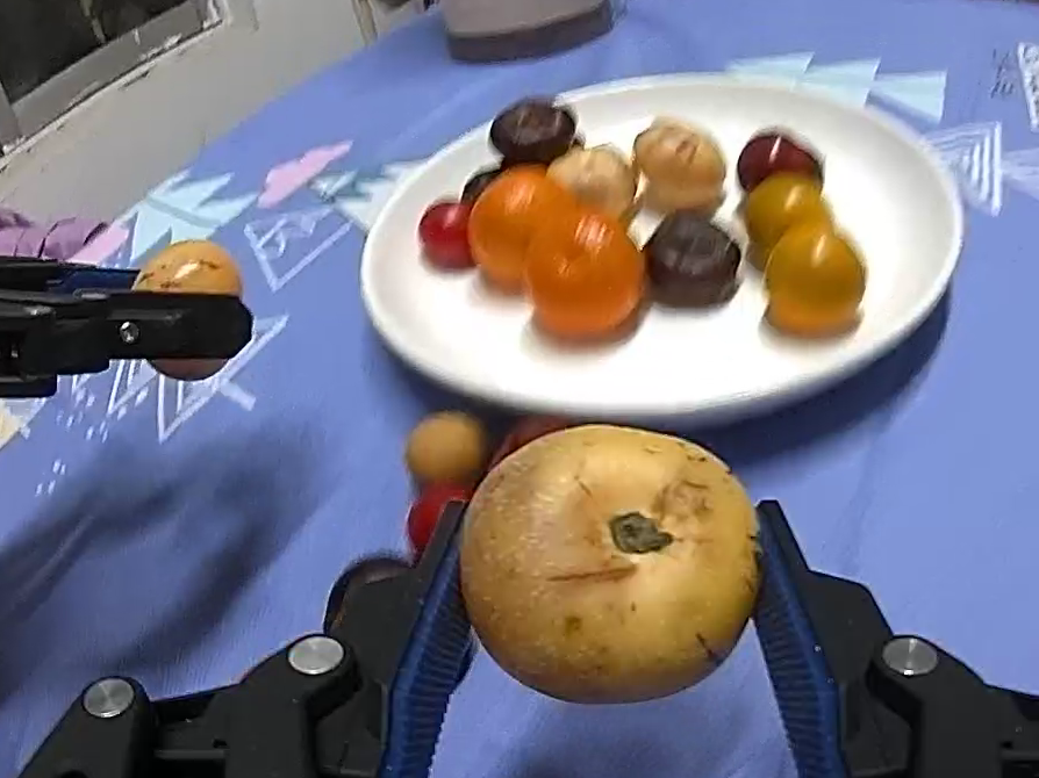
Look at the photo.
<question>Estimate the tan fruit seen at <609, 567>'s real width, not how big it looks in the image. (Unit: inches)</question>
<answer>Around 1.8 in.</answer>
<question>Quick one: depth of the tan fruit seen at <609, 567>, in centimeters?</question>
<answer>Around 9.6 cm.</answer>
